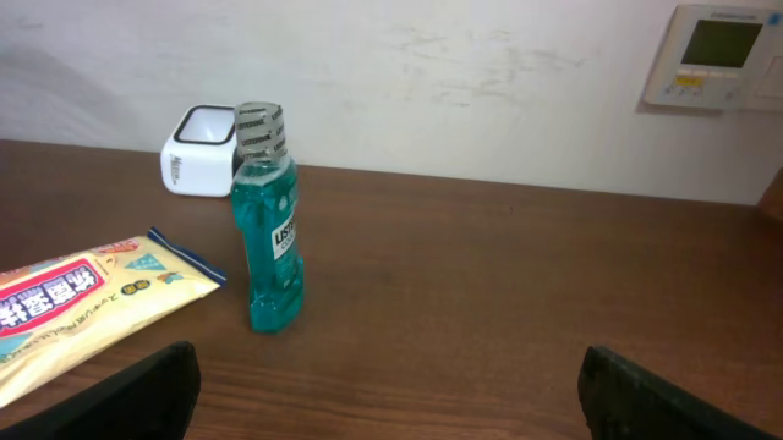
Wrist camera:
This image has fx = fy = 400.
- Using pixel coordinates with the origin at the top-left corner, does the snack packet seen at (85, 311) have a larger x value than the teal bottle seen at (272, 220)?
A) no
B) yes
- A)
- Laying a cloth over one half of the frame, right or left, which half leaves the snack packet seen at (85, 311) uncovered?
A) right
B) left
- A)
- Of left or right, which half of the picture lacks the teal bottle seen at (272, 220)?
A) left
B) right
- B)
